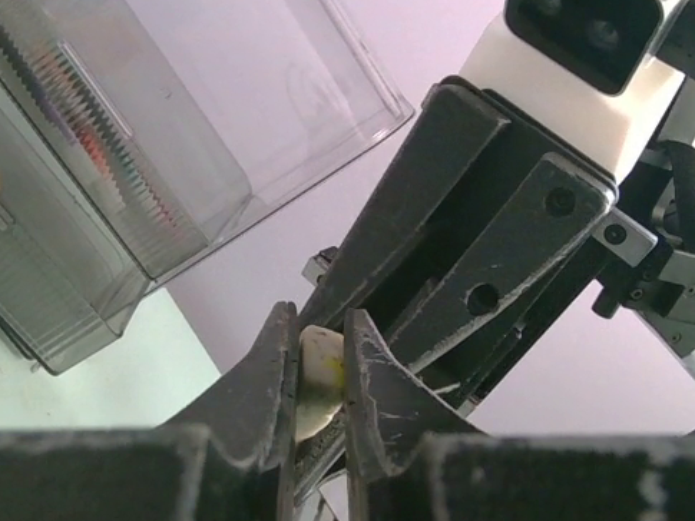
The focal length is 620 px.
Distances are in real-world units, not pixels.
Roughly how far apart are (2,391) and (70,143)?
0.168 meters

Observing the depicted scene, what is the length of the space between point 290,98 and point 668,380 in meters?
0.549

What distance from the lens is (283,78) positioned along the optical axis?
0.555 m

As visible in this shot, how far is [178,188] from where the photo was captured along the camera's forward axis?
1.618 ft

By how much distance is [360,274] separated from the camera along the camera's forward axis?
16.9cm

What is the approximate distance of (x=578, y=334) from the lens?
2.404 ft

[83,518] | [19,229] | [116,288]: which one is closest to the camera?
[83,518]

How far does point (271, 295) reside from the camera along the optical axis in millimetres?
748

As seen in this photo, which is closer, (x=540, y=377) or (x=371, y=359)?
(x=371, y=359)

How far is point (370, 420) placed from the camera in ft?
0.271

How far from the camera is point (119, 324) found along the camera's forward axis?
415 mm

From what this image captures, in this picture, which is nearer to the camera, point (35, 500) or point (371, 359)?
point (35, 500)

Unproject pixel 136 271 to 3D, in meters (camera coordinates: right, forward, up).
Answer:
(-0.154, 0.446, -0.008)

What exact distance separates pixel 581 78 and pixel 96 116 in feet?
1.087

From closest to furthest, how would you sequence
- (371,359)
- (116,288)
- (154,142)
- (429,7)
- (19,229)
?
(371,359)
(19,229)
(116,288)
(154,142)
(429,7)

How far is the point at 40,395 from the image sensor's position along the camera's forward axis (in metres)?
0.427

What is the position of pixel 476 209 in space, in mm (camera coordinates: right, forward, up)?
(36, 173, 14)

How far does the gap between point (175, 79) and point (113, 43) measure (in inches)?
2.46

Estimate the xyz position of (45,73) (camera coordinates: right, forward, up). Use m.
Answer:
(-0.191, 0.381, 0.118)

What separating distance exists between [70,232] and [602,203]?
1.277 feet

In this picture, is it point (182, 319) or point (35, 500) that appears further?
point (182, 319)

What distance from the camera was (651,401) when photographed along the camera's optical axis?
73.8 centimetres

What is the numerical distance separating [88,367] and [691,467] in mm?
518
